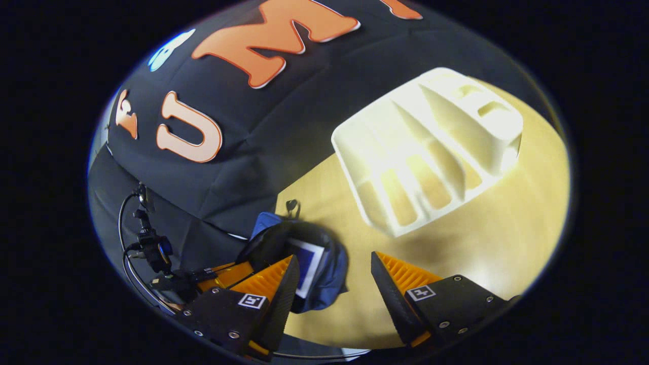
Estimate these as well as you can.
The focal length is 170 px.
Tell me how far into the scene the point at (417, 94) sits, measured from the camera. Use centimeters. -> around 25.7 cm
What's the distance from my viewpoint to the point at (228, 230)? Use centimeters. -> around 67.4 cm
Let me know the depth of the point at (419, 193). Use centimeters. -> around 31.5 cm
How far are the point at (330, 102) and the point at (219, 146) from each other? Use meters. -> around 0.426 m
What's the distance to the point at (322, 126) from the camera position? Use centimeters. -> around 53.0 cm
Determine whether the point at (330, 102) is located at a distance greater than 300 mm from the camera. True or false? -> true
